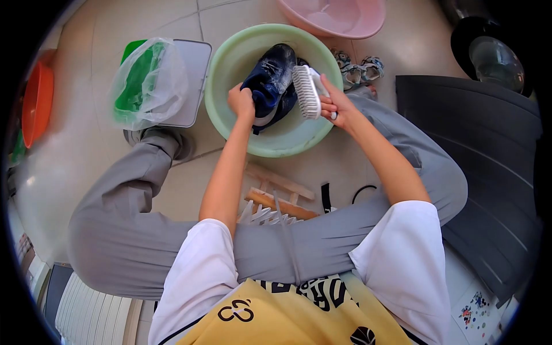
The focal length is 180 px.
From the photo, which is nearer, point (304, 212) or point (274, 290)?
point (274, 290)

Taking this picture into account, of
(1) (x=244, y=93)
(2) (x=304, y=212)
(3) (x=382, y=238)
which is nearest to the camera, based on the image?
(3) (x=382, y=238)

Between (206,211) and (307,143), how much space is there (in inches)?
12.35

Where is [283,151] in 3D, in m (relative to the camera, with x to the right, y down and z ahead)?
(0.015, -0.072, 0.459)

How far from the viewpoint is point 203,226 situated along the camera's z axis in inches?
9.62

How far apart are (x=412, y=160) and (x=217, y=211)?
391 mm

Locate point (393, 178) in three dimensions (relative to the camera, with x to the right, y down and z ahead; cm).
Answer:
(17.3, -0.2, 22.5)

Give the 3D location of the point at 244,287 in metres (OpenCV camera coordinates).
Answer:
(-0.039, 0.125, 0.174)

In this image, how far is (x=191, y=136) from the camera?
0.482 metres

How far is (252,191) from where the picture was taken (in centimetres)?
38.6

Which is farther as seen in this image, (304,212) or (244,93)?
(304,212)

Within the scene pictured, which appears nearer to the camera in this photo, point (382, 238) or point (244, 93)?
point (382, 238)

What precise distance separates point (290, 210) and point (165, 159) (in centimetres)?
33.5

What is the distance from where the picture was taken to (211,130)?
50.6 cm

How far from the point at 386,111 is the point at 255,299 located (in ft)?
1.633

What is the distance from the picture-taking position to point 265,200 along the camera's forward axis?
1.310ft

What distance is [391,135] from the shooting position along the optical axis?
33.7cm

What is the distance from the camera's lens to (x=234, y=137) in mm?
341

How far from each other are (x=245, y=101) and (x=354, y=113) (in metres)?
0.230

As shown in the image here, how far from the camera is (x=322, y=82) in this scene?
1.036ft

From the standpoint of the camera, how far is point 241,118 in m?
0.354

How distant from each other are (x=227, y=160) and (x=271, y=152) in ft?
0.515

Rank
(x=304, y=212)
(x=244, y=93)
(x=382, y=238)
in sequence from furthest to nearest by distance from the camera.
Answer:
(x=304, y=212) → (x=244, y=93) → (x=382, y=238)
